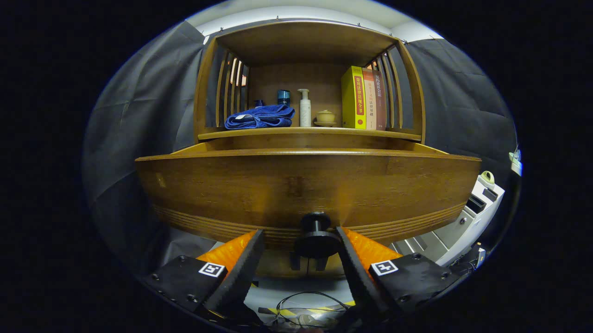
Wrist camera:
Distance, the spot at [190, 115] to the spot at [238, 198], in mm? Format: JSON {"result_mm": 1111}
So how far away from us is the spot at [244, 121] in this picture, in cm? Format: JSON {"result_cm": 41.0}
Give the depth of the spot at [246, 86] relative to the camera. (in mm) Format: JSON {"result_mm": 581}
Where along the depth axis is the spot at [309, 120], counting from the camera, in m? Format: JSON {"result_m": 0.632}
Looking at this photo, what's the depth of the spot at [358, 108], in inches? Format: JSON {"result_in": 18.4}
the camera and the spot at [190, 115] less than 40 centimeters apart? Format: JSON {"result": false}
